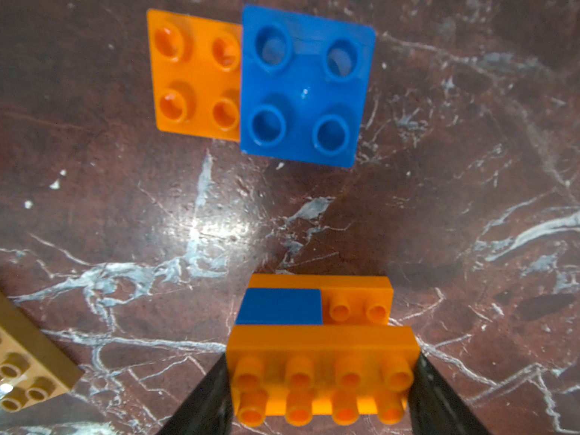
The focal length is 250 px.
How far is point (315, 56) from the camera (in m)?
0.06
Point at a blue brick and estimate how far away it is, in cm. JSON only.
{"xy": [307, 55], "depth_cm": 6.1}
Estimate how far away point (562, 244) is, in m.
0.12
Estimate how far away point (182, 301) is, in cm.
12.1
